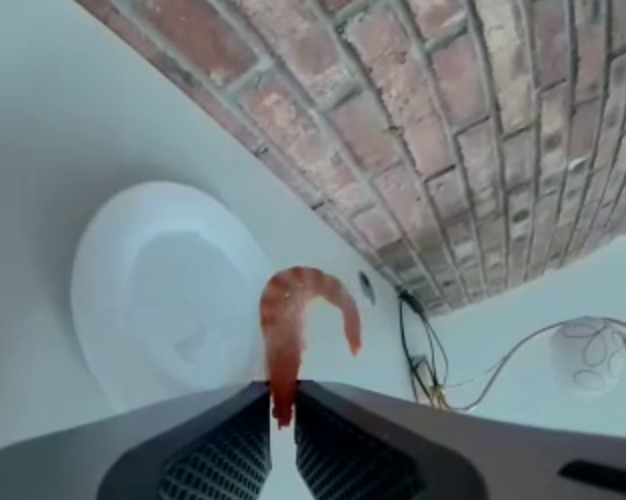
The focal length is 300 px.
what is distance of the white plate near (145,315) to the camera
(Unit: inches)
Answer null if you can't see it. Approximately 5.3 inches.
Compare the point at (133,71) with the point at (409,139): which one is closer to the camera? The closer one is the point at (133,71).
Which is nearer in depth, the point at (137,201) or the point at (191,17)? Going with the point at (137,201).
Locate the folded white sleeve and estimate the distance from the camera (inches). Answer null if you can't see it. null
